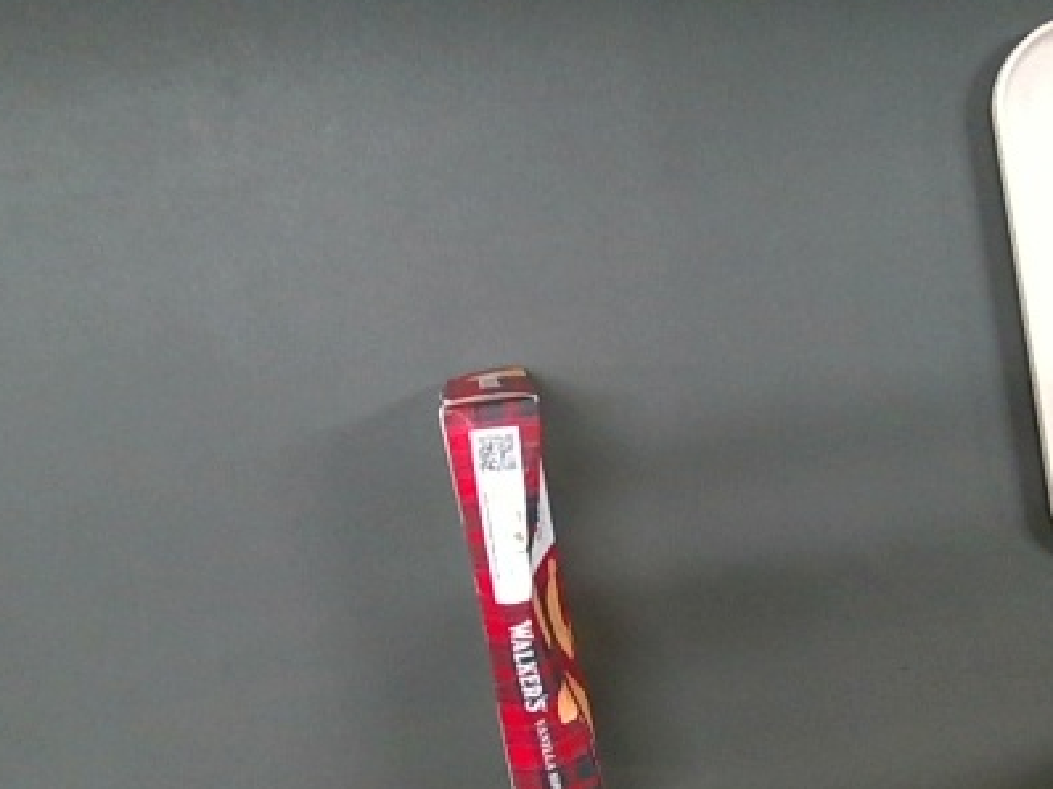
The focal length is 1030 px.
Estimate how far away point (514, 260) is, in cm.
50.0
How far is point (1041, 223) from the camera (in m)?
0.50
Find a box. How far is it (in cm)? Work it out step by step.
Position in the image: (533, 655)
Endpoints: (483, 621), (564, 607)
Size in the image = √((564 - 483)² + (621 - 607)²) = 82 px
True size ≈ 3.6 cm
Distance from the camera = focal length · true size / size in the image = 1030 · 3.6 / 82 = 45.2 cm
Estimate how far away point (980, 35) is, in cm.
47.9
